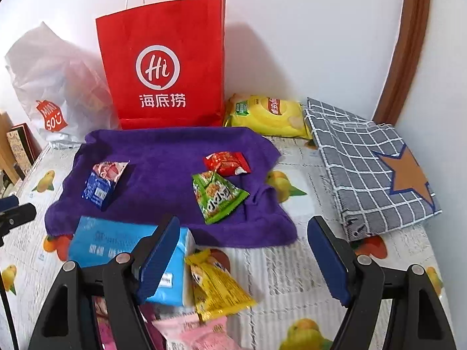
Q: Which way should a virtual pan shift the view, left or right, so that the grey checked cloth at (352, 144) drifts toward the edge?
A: left
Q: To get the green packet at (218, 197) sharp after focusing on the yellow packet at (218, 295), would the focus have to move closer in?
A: no
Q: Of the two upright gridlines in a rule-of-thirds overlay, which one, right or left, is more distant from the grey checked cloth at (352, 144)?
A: left
